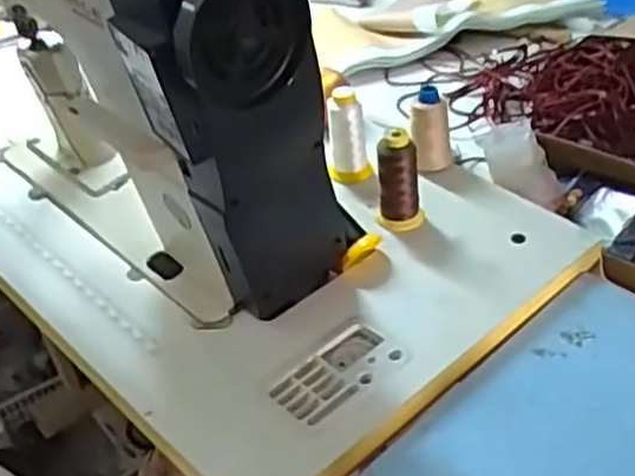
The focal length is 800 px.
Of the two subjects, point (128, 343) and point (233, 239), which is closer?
point (233, 239)

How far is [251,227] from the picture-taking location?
799mm

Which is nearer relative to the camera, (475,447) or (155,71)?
(155,71)

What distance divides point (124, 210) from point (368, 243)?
333 mm

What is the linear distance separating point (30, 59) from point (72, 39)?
0.876ft

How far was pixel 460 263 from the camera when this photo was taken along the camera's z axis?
943 mm

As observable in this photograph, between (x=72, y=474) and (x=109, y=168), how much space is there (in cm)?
82.2

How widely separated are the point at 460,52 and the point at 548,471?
1.000 meters

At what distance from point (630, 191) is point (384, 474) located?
1.890 feet

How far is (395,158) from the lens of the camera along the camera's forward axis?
960mm

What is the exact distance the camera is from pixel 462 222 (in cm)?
100.6

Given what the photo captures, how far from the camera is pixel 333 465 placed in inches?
29.34

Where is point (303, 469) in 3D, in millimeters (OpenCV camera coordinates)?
(-12, 214, 738)

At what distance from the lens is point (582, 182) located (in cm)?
114.3

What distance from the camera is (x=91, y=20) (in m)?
0.715

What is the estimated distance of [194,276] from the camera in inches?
38.14

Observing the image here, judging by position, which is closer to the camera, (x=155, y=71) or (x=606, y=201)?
(x=155, y=71)

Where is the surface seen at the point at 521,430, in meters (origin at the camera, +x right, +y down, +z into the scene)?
(0.202, 0.191, 0.773)

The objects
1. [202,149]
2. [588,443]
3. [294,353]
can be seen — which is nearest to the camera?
[202,149]

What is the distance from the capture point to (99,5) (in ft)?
2.213

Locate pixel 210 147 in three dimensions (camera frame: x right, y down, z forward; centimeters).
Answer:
(-8.8, -7.5, 68.9)

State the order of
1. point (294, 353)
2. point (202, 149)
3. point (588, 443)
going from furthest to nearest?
point (294, 353) → point (588, 443) → point (202, 149)

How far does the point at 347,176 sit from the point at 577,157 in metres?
0.349
